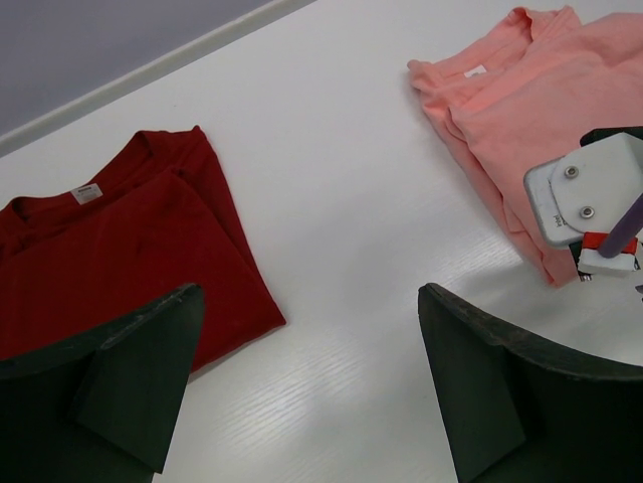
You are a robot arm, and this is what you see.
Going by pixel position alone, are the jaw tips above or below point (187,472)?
above

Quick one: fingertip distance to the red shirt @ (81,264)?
31.7cm

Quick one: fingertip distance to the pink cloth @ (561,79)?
39.0cm

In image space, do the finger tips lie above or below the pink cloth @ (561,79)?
below

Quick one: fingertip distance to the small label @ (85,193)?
36.3cm

